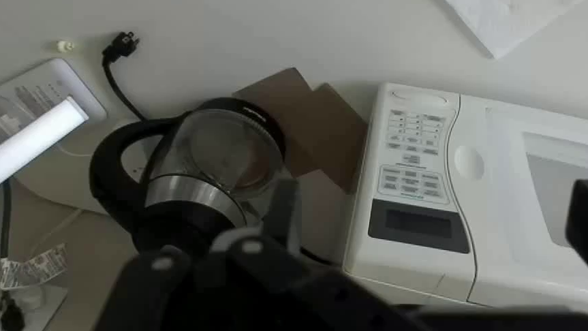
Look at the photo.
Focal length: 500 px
> Tell me the distance between the camera and the spot at (416, 266). Use cm. Tell me briefly.
Somewhere near 38.8 cm.
> Is the spot at (526, 153) nearer to the point the photo was taken from than the spot at (273, 156)? Return a boolean.
true
> Estimate how far the spot at (57, 130) lies from the spot at (273, 156) in the physical scene. Use cm. Tell me briefly.
About 26.1 cm, straight-line.
